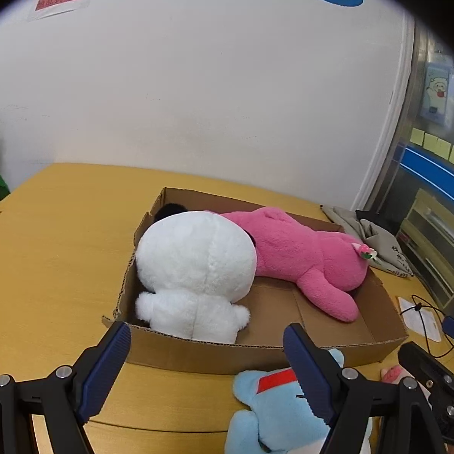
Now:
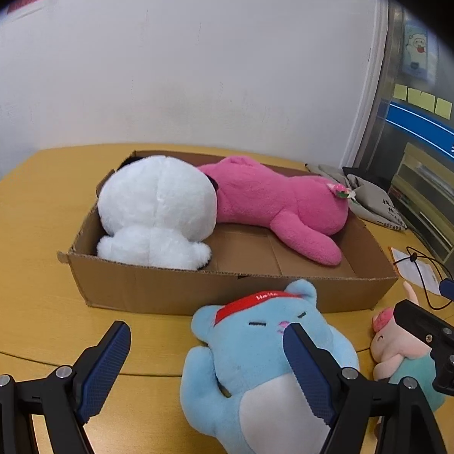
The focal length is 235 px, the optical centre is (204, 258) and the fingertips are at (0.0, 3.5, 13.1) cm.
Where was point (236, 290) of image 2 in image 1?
[277, 358]
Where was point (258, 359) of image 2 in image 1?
[301, 425]
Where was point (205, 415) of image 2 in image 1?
out of view
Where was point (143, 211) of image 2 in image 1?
[194, 278]
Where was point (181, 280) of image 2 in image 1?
[232, 351]
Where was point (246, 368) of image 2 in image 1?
[290, 432]
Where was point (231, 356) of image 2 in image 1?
[277, 422]
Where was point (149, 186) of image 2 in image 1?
[201, 252]
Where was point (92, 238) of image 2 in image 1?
[130, 292]
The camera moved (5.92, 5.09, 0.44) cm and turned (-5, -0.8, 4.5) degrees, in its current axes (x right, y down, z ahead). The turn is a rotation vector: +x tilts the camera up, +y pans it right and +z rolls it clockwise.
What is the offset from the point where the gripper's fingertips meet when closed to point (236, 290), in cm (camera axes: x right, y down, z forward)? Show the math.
In image 1: (277, 358)
Lens distortion: too large to triangulate
Depth ≈ 23.4 cm
Right of the camera = (x - centre x) · depth / focal length = (236 - 204) · 23.4 / 235 = 3.2 cm
Down from the camera = (y - centre y) · depth / focal length = (290 - 258) · 23.4 / 235 = 3.2 cm
From the fingertips = (right, down, depth) - fingertips = (3.2, 3.2, 23.4) - (0.0, 3.5, 13.1) = (3.2, -0.3, 10.3) cm
Would the fingertips close on that exact spot? no
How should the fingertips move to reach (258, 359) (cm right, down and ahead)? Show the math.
In image 1: (301, 425)
Lens distortion: too large to triangulate
Depth ≈ 16.0 cm
Right of the camera ≈ 4.0 cm
Down from the camera ≈ 7.4 cm
From the fingertips = (right, down, depth) - fingertips = (4.0, 7.4, 16.0) - (0.0, 3.5, 13.1) = (4.0, 3.9, 2.9) cm
Would the fingertips close on that exact spot? no
